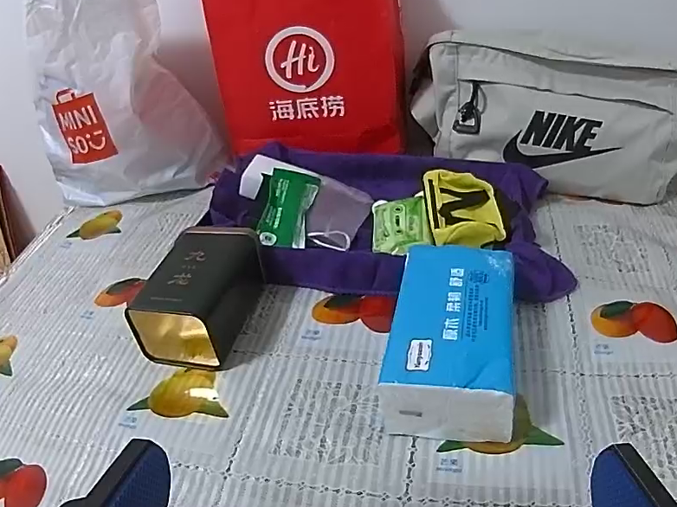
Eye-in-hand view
[request] If something is placed just left of the Nike pouch in the picture, is it on the side of the Nike pouch that faces the green packet located at (396, 221)?
[reply] yes
[request] If an outpainting tool extended the scene outward past the Nike pouch, away from the blue tissue pack, which border would grow, right or left?
[reply] right
[request] If the camera pans right, does the blue tissue pack leave the frame later or earlier than whatever is at the centre right now?
[reply] later
[request] Answer false or true: the blue tissue pack would be the shorter one if set beside the Nike pouch.
[reply] true
